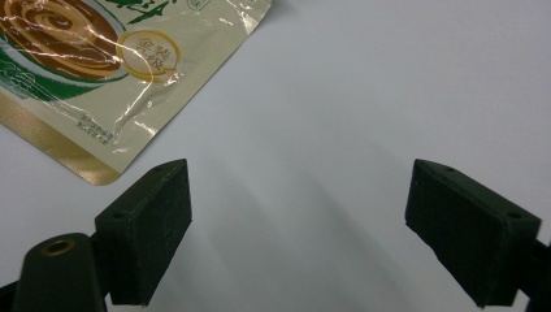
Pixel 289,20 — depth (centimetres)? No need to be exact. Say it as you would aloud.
Nineteen centimetres.
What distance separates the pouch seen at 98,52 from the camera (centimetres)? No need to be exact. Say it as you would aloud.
Thirteen centimetres.
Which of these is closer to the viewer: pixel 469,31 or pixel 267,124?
Pixel 267,124.
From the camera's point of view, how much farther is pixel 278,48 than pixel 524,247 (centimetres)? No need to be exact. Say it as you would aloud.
Eleven centimetres.
